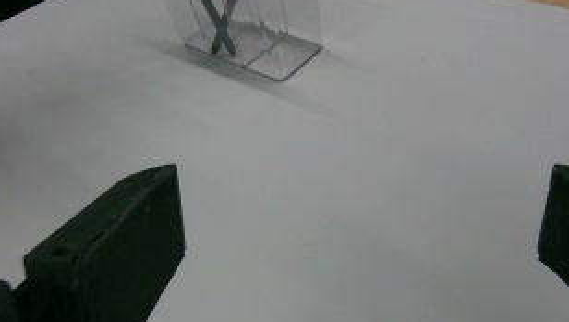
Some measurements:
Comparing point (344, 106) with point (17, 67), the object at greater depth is point (17, 67).
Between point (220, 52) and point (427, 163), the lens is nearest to point (427, 163).
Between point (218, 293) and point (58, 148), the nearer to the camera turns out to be point (218, 293).
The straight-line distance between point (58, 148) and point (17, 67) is 15.2 cm.
